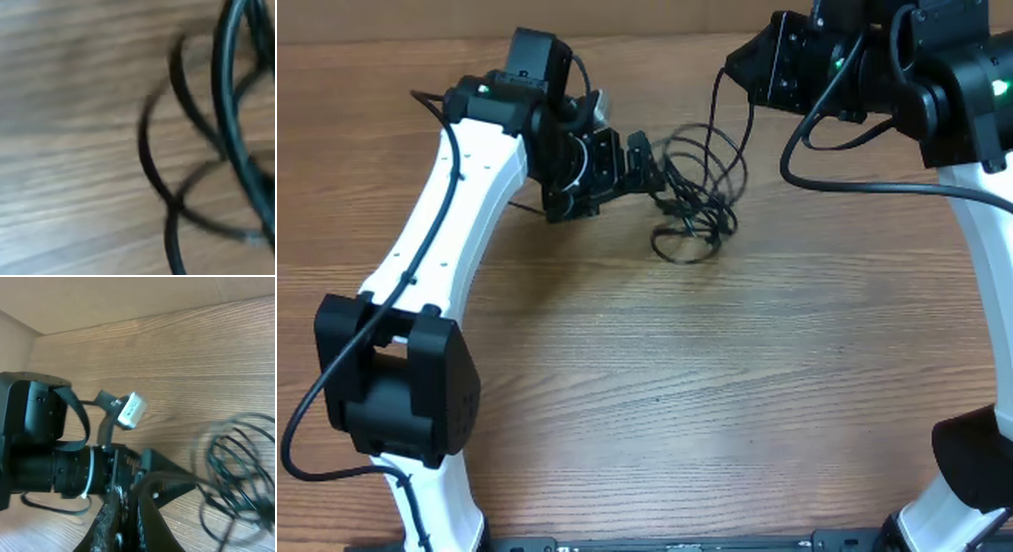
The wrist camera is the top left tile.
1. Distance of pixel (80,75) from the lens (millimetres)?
234
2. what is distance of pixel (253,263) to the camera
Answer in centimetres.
33.9
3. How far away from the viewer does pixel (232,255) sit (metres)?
0.325
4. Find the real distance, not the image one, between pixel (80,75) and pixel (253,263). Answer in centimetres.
19.9
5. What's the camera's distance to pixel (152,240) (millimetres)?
289
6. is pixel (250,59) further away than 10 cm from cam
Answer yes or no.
yes
